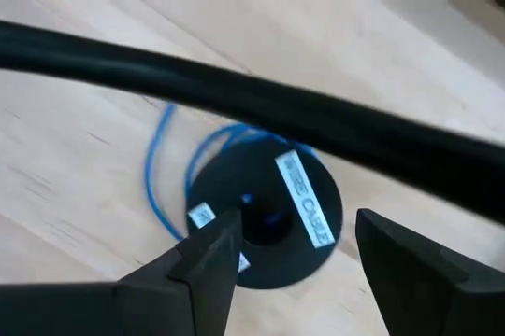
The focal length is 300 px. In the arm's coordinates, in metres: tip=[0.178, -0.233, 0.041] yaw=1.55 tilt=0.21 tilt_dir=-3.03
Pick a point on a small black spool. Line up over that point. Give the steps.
Small black spool: at (240, 175)
Spot straight below the gripper: (295, 190)
Offset right in the picture ≈ -0.025 m
Offset up in the picture ≈ 0.011 m
Picture right, in the arm's axes = (cos(yaw), sin(yaw)) = (cos(1.55), sin(1.55)) = (0.021, 1.000)
Picture up, in the arm's axes = (-sin(yaw), cos(yaw)) = (-1.000, 0.021)
Move = offset right × picture right + offset up × picture up = -0.025 × (0.021, 1.000) + 0.011 × (-1.000, 0.021) = (-0.012, -0.025) m
Target = tip + move = (0.178, -0.233) + (-0.012, -0.025) = (0.166, -0.258) m
Distance to move = √((-0.012)² + (-0.025)²) = 0.028 m
Already lined up (within 0.02 m)? 0.028 ≥ 0.02, so no
